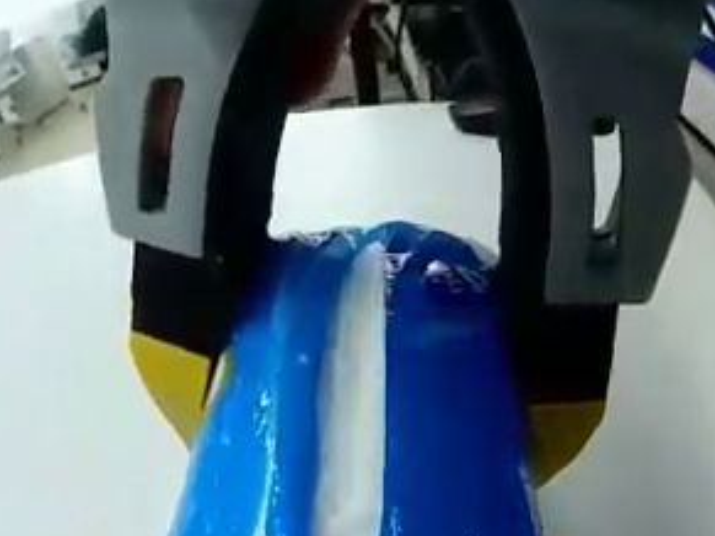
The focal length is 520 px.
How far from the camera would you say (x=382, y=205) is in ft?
1.11

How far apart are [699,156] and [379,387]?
8.205 ft

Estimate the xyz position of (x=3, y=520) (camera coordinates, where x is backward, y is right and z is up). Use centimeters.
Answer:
(-17.9, -16.4, -10.8)

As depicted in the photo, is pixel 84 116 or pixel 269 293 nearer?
pixel 269 293

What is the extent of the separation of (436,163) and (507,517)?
1.057ft

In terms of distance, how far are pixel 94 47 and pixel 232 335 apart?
15.321 feet

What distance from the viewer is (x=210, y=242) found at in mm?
97

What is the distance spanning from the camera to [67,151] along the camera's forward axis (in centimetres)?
290.0

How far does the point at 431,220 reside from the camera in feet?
1.04

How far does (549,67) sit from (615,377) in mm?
181

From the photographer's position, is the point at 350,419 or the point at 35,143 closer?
the point at 350,419

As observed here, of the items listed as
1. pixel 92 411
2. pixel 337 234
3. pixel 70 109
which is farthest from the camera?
pixel 70 109

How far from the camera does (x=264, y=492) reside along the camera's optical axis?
7.7 centimetres

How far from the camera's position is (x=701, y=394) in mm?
195

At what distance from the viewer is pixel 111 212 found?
0.317 feet

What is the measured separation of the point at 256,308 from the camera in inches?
4.12

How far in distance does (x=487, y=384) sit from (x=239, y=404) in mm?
47

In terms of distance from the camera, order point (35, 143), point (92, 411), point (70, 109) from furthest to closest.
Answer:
point (70, 109), point (35, 143), point (92, 411)

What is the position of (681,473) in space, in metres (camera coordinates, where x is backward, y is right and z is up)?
(-0.168, 0.132, -0.074)

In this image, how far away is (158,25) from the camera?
2.97 inches

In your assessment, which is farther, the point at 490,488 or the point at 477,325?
the point at 477,325

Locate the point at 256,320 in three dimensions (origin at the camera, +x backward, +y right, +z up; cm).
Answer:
(-10.4, -2.0, -1.0)

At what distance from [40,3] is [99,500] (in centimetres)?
528.4
